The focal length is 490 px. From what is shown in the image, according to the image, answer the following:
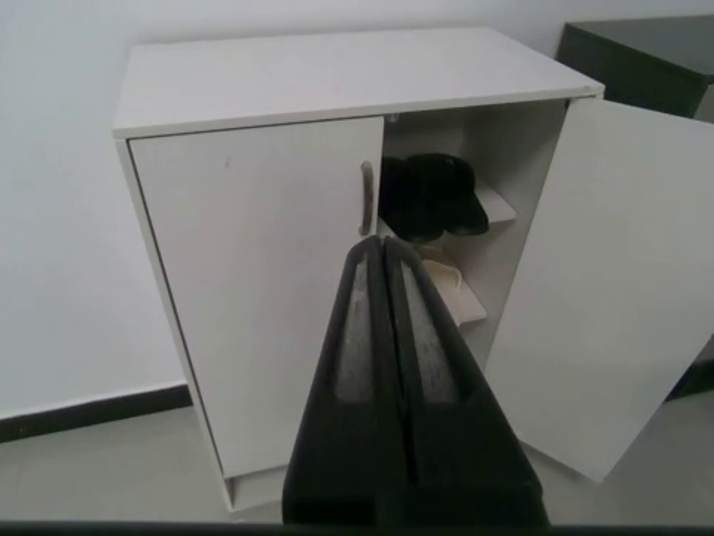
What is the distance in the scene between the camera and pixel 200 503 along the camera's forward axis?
813 mm

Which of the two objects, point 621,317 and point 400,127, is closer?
point 621,317

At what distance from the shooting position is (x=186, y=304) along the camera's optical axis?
0.476 m

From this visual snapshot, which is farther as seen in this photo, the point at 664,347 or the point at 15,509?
the point at 15,509

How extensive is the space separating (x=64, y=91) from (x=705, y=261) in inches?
28.05

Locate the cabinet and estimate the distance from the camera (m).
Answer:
(314, 75), 0.454 m

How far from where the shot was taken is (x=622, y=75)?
603 mm

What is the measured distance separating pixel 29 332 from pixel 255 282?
491 mm

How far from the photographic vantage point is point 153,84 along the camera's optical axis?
427 millimetres

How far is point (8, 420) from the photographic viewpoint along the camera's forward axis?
833 millimetres

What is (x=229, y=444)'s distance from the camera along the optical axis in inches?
25.76

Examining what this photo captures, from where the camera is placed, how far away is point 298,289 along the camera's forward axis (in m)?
0.513

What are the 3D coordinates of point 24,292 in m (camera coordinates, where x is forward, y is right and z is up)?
(0.697, -0.488, -0.036)

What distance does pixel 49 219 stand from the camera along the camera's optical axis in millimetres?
639

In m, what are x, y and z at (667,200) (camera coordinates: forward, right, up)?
(0.481, 0.300, 0.065)

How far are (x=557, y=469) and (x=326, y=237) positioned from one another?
0.697 m

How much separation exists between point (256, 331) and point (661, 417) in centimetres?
88.7

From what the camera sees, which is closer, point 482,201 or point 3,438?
point 482,201
